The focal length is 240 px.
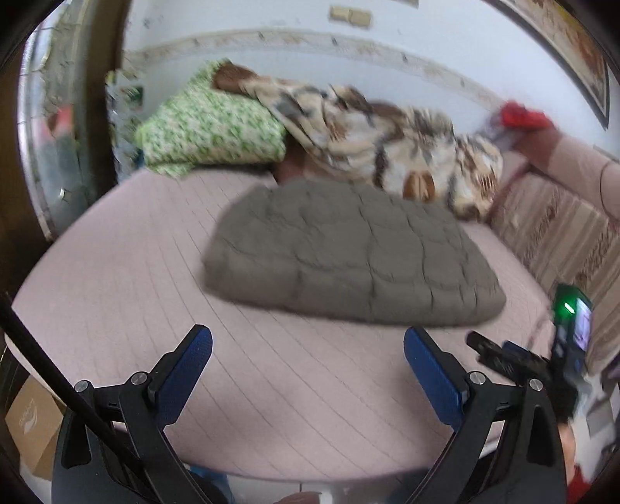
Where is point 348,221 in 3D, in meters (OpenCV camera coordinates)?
(0.059, -0.056, 0.350)

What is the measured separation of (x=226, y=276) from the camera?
29.5 centimetres

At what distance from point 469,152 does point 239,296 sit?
99.3 cm

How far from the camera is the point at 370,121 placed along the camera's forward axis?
691 millimetres

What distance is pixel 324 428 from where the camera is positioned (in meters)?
0.217

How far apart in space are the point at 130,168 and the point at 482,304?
1264 mm

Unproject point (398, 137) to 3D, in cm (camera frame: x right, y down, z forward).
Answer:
(30.2, -41.1, 68.8)

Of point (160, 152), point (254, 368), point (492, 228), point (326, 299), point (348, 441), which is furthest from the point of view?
point (492, 228)

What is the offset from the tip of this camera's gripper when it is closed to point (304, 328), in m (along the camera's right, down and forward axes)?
(-0.005, 0.061, 0.192)

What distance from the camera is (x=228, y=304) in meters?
0.331

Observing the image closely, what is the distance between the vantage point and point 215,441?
185mm

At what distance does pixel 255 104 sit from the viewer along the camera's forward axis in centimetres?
59.0

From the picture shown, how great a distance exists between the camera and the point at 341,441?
0.680 feet

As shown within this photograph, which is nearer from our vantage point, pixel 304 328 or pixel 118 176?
pixel 304 328

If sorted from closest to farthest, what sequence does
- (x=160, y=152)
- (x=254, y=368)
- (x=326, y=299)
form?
(x=254, y=368), (x=326, y=299), (x=160, y=152)

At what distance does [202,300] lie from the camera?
0.326m

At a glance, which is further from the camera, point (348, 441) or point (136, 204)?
point (136, 204)

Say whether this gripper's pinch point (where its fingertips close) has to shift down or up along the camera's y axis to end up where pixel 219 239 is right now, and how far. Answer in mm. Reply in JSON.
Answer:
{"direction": "up", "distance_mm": 61}

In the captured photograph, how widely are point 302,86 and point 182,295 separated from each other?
0.796 m

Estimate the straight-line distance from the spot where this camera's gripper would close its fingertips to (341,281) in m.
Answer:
0.171

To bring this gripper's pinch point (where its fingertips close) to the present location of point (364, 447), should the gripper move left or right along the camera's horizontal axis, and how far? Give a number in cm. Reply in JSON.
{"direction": "right", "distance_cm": 6.4}

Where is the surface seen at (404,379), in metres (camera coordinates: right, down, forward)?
(0.128, 0.161, 0.272)

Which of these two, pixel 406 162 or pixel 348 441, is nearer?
pixel 348 441

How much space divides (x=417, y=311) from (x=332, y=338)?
0.128 metres

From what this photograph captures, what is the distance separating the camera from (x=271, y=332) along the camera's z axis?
308 mm

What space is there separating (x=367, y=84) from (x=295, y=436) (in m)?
1.095

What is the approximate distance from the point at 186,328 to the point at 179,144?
59.3 cm
